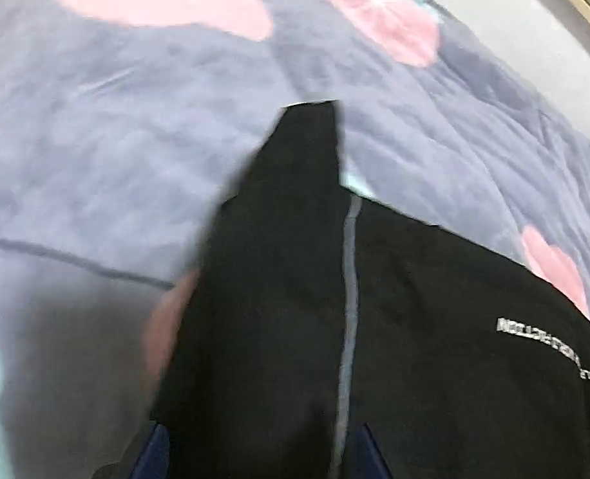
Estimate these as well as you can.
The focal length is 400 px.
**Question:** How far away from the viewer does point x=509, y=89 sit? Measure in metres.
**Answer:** The depth is 0.568 metres.

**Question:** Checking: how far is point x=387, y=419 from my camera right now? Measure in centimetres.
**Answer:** I'd estimate 14.1 centimetres.

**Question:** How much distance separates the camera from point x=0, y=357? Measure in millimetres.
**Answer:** Point x=0, y=357 sits about 152 millimetres away.

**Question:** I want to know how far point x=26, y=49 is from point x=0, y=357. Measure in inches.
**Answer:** Just about 9.5 inches.

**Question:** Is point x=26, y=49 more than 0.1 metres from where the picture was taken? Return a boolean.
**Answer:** True

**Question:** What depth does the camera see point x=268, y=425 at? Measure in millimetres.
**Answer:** Roughly 126 millimetres.

